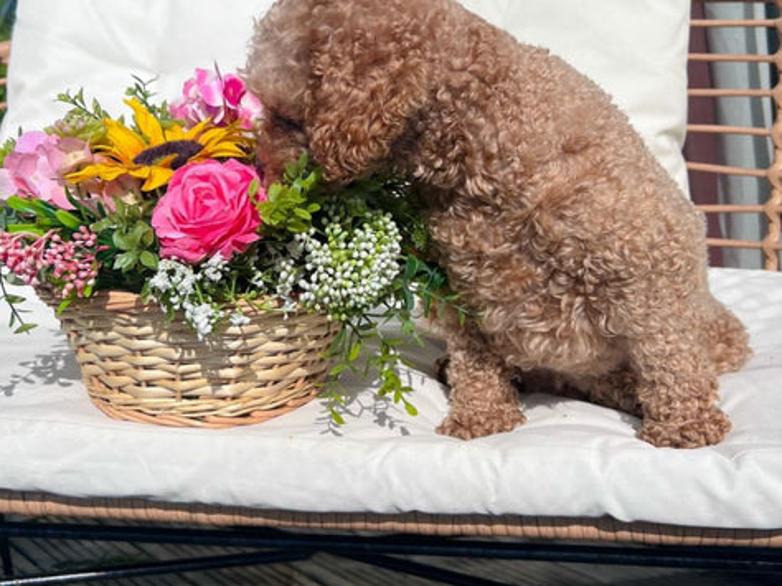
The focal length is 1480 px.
[request] Depth estimate for the flower arrangement, please. I need it in m. Tell me briefly.
[reply] About 1.15 metres.
[request] Who is nearer to the camera, the brown curly dog or the white cushion at (578, 0)? Tell me briefly.
[reply] the brown curly dog
[request] Depth to the wicker basket, please. I need it in m. Tell me briefly.
[reply] Approximately 1.22 metres.
